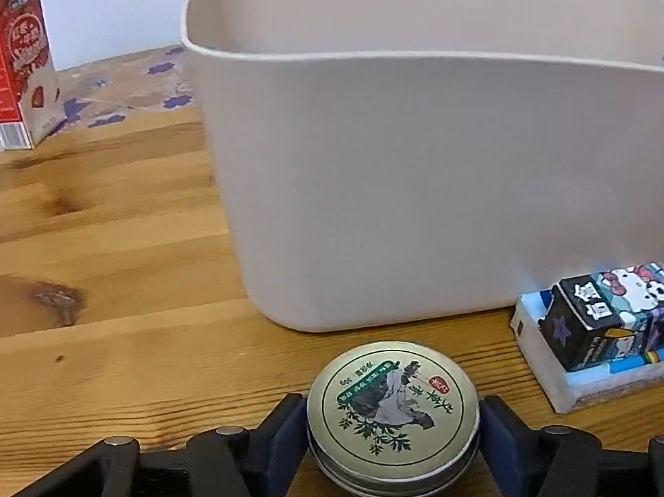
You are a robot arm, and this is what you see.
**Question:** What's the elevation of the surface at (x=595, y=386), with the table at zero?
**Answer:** 1.7 centimeters

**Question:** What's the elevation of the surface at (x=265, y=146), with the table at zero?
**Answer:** 9.2 centimeters

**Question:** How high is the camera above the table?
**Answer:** 15.9 centimeters

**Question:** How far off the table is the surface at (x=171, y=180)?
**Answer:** 0.0 centimeters

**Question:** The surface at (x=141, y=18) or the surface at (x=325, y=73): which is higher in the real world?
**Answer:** the surface at (x=325, y=73)

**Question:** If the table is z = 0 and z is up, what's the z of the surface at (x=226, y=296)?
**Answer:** 0.0 centimeters

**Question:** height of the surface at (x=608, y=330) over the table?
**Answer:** 4.3 centimeters

